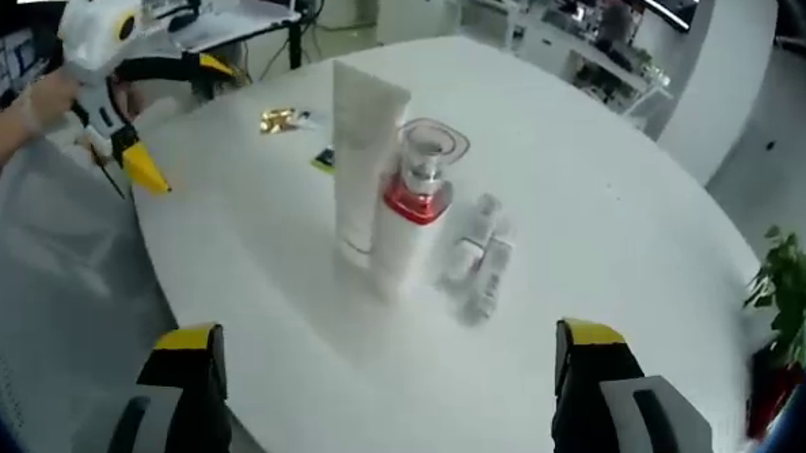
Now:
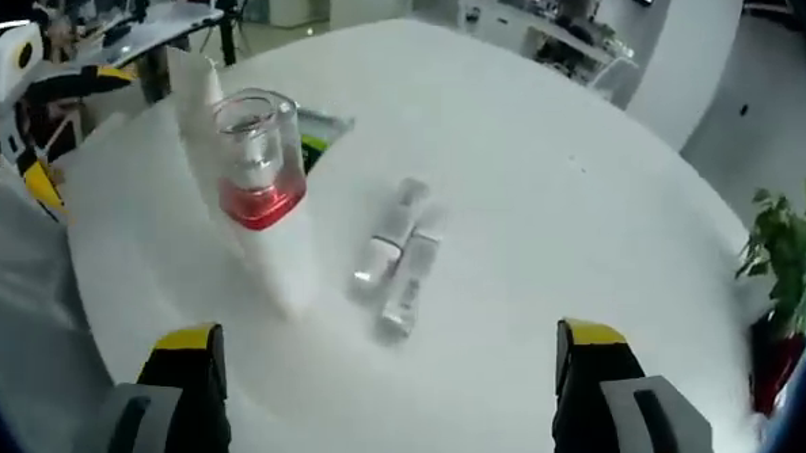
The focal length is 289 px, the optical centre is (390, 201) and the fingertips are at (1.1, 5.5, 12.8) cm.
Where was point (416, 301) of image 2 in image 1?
[497, 291]
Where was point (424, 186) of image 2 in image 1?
[497, 201]
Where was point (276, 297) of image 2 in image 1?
[385, 278]
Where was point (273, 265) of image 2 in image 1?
[411, 251]
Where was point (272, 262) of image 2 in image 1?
[411, 249]
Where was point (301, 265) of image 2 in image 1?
[424, 254]
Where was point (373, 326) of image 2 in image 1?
[459, 308]
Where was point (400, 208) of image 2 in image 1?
[482, 217]
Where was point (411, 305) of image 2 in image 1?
[493, 294]
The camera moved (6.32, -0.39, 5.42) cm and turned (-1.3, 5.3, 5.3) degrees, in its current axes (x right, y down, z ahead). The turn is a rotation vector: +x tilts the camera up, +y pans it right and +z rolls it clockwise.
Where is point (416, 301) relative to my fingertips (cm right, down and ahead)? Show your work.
Same point in image 1: (497, 291)
Lens distortion: too large to triangulate
Depth: about 20.1 cm
Right of the camera: about 1.9 cm
Down from the camera: about 7.3 cm
From the fingertips = (right, down, depth) - fingertips = (1.9, 7.3, 20.1) - (1.1, 5.5, 12.8) = (0.8, 1.8, 7.3) cm
Between the fingers? no
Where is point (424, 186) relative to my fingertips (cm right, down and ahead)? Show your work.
Same point in image 1: (497, 201)
Lens distortion: too large to triangulate
Depth: about 28.0 cm
Right of the camera = (x - centre x) * depth / focal length = (424 - 390) * 28.0 / 289 = 3.3 cm
Down from the camera = (y - centre y) * depth / focal length = (186 - 201) * 28.0 / 289 = -1.5 cm
From the fingertips = (right, down, depth) - fingertips = (3.3, -1.5, 28.0) - (1.1, 5.5, 12.8) = (2.2, -7.0, 15.2) cm
Between the fingers? no
